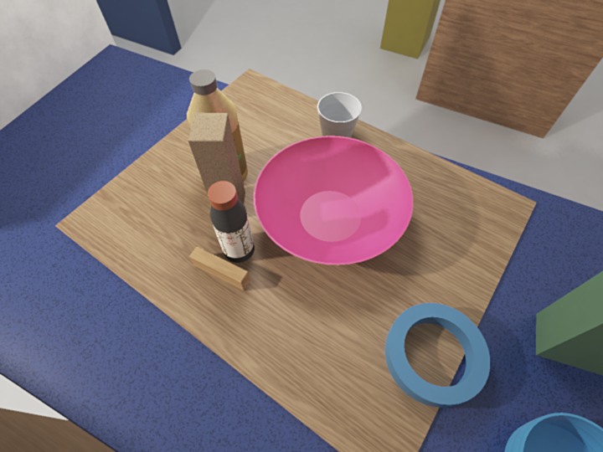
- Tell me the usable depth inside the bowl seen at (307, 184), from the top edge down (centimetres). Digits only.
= 5.2
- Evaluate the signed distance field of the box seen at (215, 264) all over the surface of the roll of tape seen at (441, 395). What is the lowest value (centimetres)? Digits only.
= 18.4
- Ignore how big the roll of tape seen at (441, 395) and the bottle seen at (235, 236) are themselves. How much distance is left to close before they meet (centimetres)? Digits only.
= 20.0
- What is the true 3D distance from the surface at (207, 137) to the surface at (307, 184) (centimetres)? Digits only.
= 18.5
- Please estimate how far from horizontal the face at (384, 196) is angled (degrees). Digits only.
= 39
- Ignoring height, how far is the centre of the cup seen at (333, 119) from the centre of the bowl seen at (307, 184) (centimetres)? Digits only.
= 16.1
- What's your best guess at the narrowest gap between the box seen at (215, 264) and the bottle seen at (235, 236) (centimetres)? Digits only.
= 1.1
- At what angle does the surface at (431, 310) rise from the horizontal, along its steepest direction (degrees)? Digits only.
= 0
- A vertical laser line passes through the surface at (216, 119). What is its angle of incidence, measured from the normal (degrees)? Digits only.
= 0
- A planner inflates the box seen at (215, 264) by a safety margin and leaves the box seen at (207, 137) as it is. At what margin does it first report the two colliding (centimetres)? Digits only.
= 6.2
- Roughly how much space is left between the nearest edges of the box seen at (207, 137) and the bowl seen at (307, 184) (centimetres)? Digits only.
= 2.2
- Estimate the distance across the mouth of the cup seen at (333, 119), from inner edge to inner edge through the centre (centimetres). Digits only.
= 6.4
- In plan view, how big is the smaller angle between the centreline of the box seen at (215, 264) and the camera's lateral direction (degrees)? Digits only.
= 28
